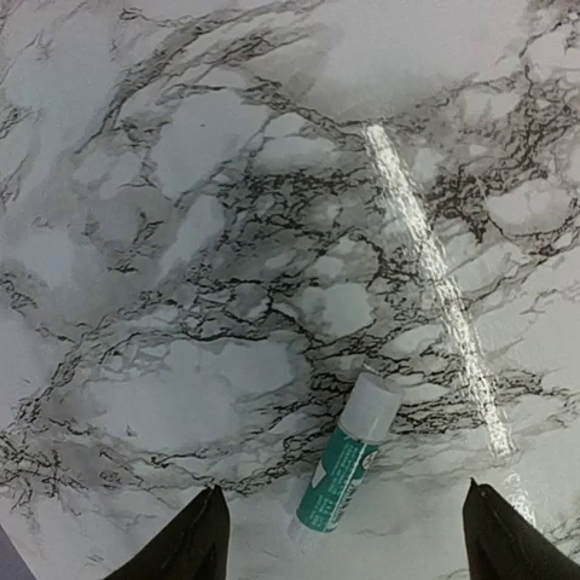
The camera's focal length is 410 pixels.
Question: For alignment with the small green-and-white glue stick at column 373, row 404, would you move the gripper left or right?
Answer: Right.

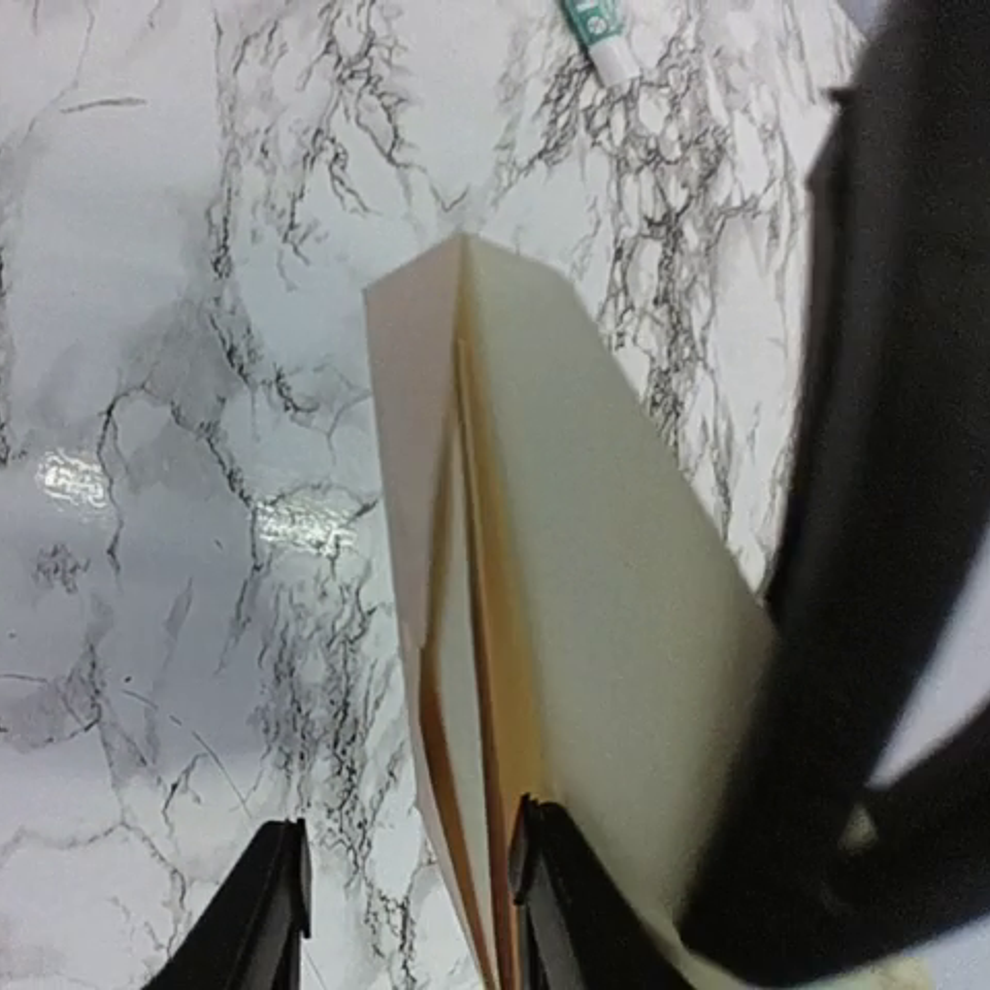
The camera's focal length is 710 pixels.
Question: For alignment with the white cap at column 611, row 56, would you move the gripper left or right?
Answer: Right.

